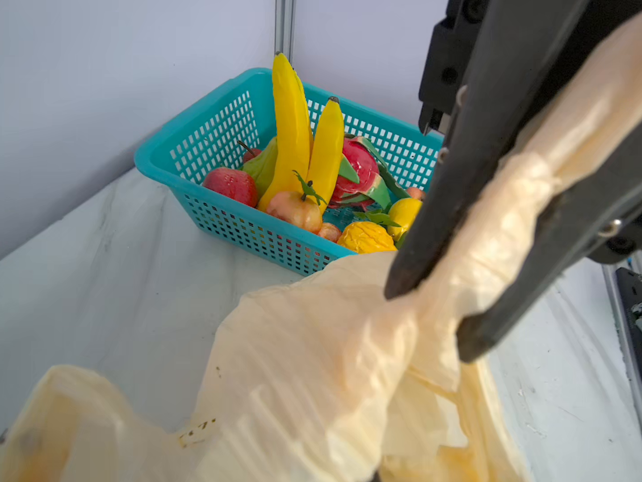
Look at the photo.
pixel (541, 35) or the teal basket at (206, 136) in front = Pixel (541, 35)
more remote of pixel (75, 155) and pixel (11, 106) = Pixel (75, 155)
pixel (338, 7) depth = 61 centimeters
